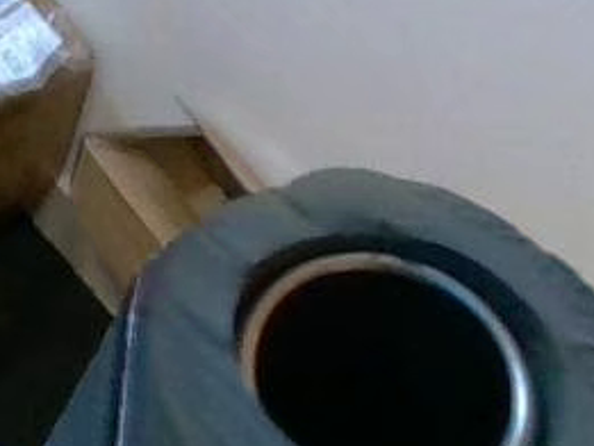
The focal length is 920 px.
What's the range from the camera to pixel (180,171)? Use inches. Maybe 33.9 inches.
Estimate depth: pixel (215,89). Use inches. Depth: 34.9 inches.
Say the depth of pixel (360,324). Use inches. 2.8 inches or so.
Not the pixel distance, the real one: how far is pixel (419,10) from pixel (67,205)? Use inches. Around 22.5 inches.
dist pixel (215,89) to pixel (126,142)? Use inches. It's about 4.3 inches.
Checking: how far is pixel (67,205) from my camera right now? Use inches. I'd estimate 43.8 inches.
